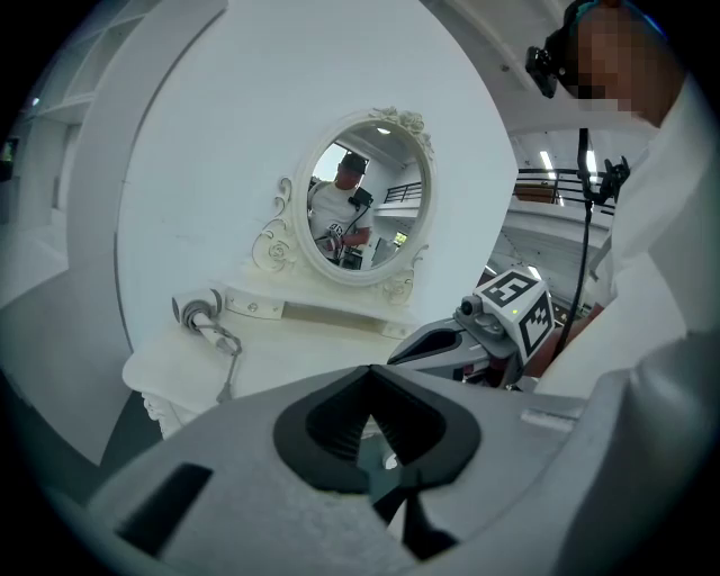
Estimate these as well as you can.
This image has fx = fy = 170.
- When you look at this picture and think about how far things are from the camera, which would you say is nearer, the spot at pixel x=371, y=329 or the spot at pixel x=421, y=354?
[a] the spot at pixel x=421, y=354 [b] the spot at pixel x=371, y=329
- a
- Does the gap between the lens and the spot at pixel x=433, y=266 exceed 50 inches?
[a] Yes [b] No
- b
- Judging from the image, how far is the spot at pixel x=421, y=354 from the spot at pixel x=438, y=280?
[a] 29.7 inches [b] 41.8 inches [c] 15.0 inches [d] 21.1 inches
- a
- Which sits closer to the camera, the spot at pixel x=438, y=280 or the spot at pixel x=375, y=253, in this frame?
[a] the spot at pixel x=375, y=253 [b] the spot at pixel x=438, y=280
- a
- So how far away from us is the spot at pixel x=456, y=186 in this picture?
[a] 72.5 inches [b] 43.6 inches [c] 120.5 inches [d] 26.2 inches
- d
